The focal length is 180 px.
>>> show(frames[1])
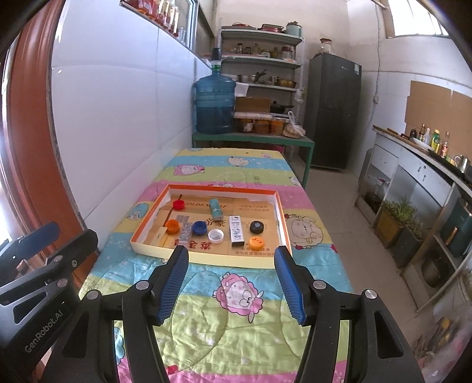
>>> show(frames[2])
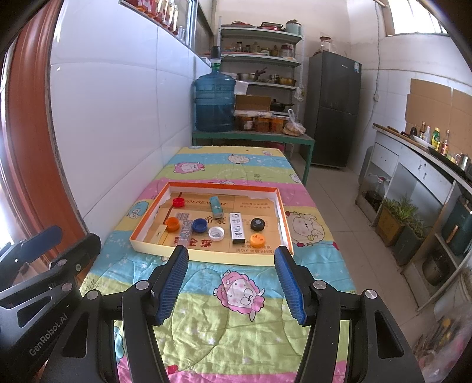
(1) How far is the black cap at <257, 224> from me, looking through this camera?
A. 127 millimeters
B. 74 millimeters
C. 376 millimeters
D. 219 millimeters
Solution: C
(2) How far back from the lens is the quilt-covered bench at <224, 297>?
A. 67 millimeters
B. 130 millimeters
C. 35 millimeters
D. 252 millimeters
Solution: D
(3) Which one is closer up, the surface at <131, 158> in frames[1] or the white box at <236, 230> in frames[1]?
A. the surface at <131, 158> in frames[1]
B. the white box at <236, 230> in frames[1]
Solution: B
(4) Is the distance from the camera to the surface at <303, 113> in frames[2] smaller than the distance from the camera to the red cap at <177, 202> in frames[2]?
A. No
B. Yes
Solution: A
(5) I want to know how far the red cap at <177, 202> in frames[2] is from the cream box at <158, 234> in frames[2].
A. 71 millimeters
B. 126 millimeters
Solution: B
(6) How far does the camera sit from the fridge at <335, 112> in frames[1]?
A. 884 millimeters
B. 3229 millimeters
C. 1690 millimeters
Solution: C
